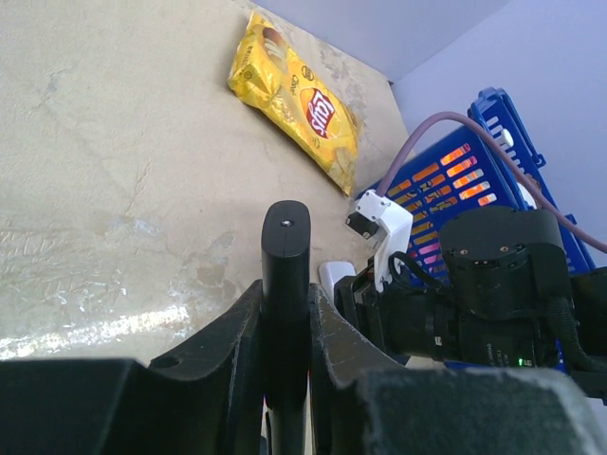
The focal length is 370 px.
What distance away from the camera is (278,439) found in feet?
0.415

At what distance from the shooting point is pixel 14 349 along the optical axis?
22.1 cm

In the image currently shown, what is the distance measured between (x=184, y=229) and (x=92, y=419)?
0.315 m

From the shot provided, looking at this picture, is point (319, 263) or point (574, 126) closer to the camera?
point (319, 263)

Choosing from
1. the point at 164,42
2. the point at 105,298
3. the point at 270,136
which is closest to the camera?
the point at 105,298

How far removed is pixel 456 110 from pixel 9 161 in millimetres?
785

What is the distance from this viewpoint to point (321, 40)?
0.669 m

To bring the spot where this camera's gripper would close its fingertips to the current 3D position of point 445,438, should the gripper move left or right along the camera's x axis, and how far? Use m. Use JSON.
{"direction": "right", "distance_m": 0.019}

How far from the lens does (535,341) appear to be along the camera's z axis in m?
0.236

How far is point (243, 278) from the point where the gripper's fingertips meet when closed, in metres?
0.220

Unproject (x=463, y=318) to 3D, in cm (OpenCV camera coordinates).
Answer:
(11.0, 6.3, 26.2)

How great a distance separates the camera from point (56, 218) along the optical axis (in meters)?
0.262

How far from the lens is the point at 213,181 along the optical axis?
37.6 centimetres

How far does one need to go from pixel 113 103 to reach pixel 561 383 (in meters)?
0.375

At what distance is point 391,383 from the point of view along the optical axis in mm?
37

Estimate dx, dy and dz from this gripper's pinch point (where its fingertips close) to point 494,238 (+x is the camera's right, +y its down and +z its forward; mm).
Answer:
(120, -20, 73)

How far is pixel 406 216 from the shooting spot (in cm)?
30.4

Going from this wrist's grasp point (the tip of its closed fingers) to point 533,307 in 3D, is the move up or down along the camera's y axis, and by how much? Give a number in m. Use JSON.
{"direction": "down", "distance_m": 0.024}

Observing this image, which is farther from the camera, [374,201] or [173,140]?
[173,140]

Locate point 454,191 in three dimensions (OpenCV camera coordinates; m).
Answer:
(0.179, -0.049, 0.455)

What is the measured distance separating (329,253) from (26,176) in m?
0.315

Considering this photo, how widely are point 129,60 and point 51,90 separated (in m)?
0.089

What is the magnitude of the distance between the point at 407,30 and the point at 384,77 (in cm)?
12.1

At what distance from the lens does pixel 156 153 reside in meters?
0.340

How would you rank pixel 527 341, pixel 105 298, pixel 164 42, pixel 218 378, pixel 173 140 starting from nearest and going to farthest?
pixel 218 378
pixel 527 341
pixel 105 298
pixel 173 140
pixel 164 42

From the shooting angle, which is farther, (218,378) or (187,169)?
(187,169)

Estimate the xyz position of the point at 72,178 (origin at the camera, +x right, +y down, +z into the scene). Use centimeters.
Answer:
(-18.1, -3.9, 27.9)
